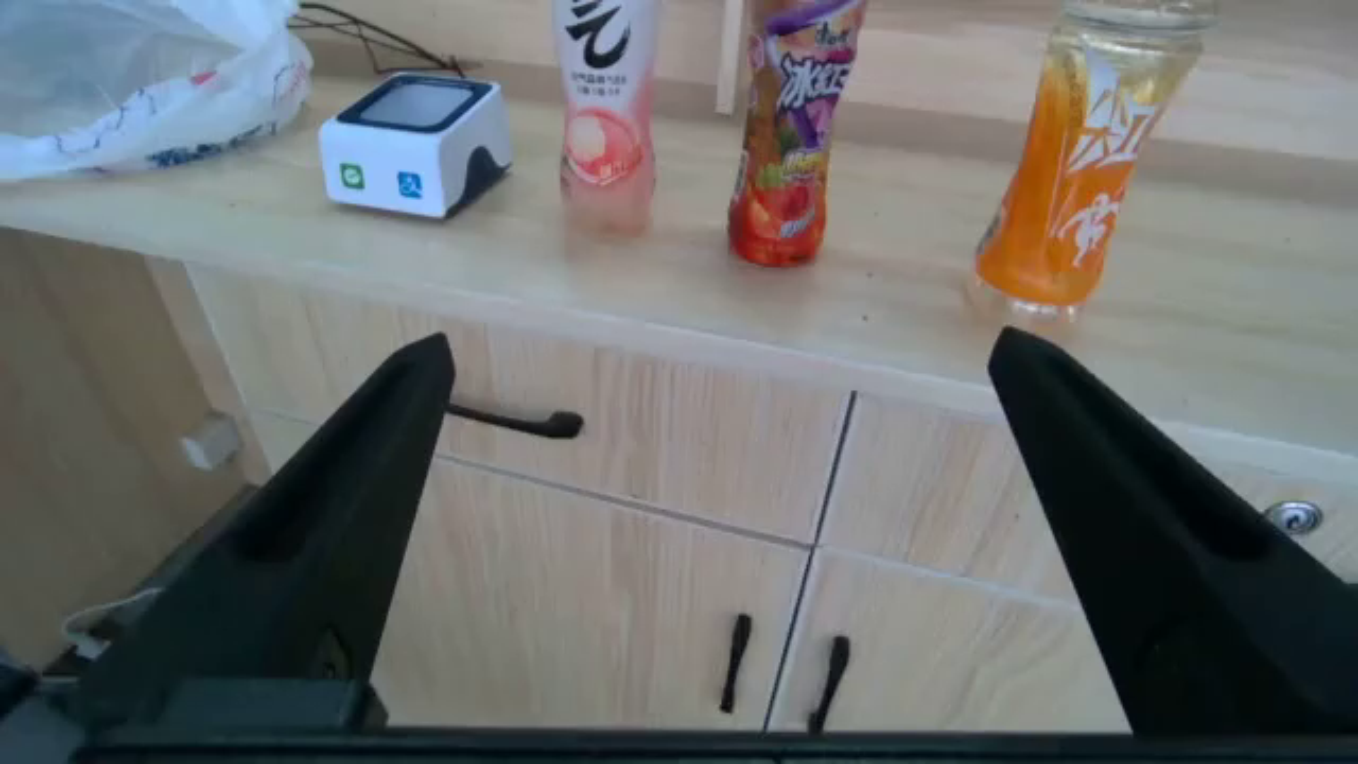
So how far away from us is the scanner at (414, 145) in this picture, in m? roughly 0.466 meters
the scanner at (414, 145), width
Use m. roughly 0.138 meters
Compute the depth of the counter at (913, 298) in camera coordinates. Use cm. roughly 43.8 centimeters
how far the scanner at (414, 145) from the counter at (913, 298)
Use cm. roughly 34.1 centimeters
